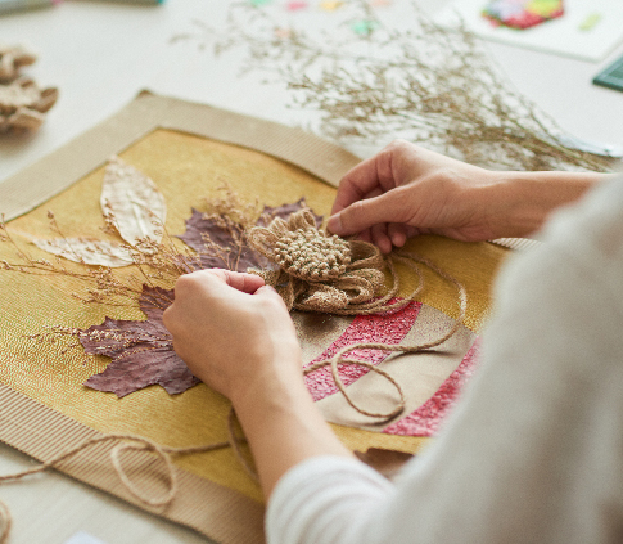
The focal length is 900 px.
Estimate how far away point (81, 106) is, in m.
0.979
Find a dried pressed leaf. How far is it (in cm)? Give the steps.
Location: (231, 238)
Edge pixels: (192, 247), (321, 216)
Apparent size = √((321 − 192)² + (247 − 216)²) = 133 px
Real size ≈ 11.0 cm
Distance = focal length × real size ÷ apparent size = 900 × 11.0 ÷ 133 = 74.4 cm
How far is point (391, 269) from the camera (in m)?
0.717
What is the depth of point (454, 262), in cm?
72.3
